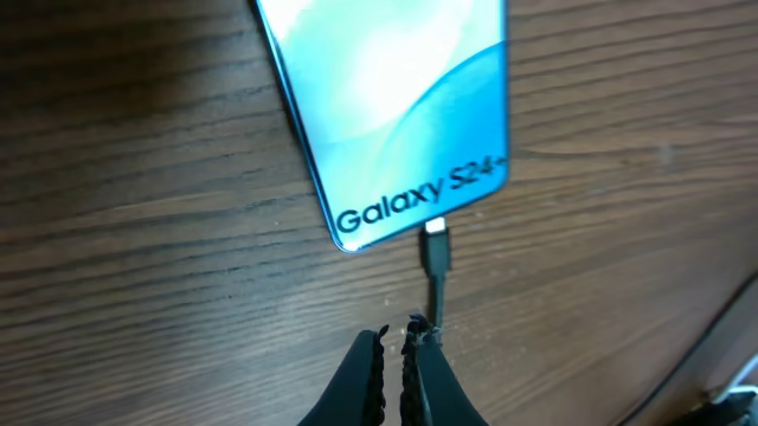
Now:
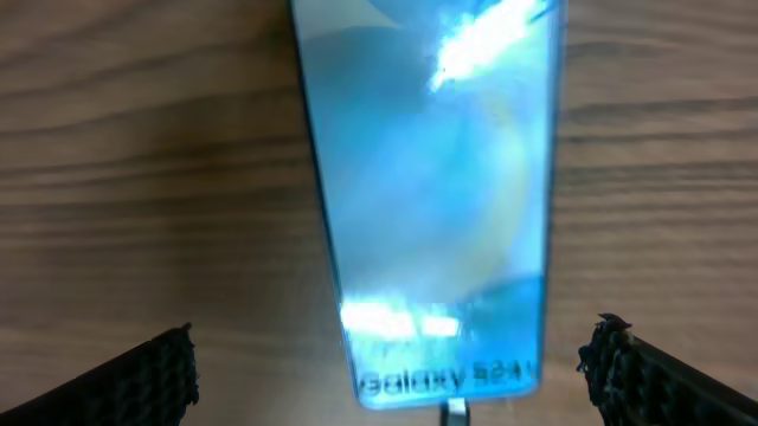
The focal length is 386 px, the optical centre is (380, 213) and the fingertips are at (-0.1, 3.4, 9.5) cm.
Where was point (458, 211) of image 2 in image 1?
out of view
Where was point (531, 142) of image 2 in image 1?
out of view
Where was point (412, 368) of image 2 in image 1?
[390, 193]
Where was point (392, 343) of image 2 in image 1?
[364, 167]
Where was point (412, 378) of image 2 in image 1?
[391, 202]
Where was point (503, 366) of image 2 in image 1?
[478, 166]
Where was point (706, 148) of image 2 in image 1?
out of view
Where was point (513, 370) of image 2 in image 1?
[484, 167]
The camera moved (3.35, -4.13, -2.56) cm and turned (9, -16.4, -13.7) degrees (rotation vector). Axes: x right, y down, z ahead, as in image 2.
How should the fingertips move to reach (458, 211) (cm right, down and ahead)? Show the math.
Same point in image 1: out of view, so can't triangulate
Estimated depth: about 12.4 cm
Right of the camera = (x - centre x) * depth / focal length = (458 - 380) * 12.4 / 386 = 2.5 cm
Down from the camera = (y - centre y) * depth / focal length = (211 - 213) * 12.4 / 386 = -0.1 cm
From the fingertips = (right, down, depth) - fingertips = (2.5, -0.1, 12.4) - (-0.1, 3.4, 9.5) = (2.6, -3.5, 2.9) cm
Between the fingers? no
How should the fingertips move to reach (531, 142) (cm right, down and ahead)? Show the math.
Same point in image 1: out of view, so can't triangulate
Estimated depth: about 11.8 cm
Right of the camera = (x - centre x) * depth / focal length = (531 - 380) * 11.8 / 386 = 4.6 cm
Down from the camera = (y - centre y) * depth / focal length = (142 - 213) * 11.8 / 386 = -2.2 cm
From the fingertips = (right, down, depth) - fingertips = (4.6, -2.2, 11.8) - (-0.1, 3.4, 9.5) = (4.7, -5.6, 2.3) cm
Between the fingers? no
